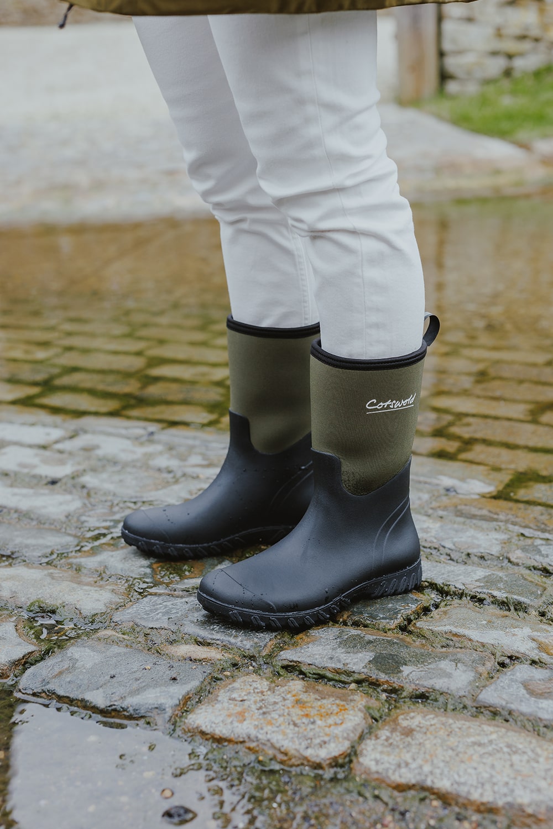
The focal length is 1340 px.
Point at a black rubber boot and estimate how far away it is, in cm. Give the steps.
Location: (342, 503)
Edges: (280, 628), (432, 316)
Span in pixels = √((432 − 280)² + (628 − 316)²) = 347 px
Physical span ≈ 40.0 cm
Depth = focal length × physical span ÷ span in pixels = 1340 × 40.0 ÷ 347 = 154.5 cm
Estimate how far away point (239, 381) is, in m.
1.726
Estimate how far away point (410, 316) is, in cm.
151.1
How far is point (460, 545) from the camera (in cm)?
175.1
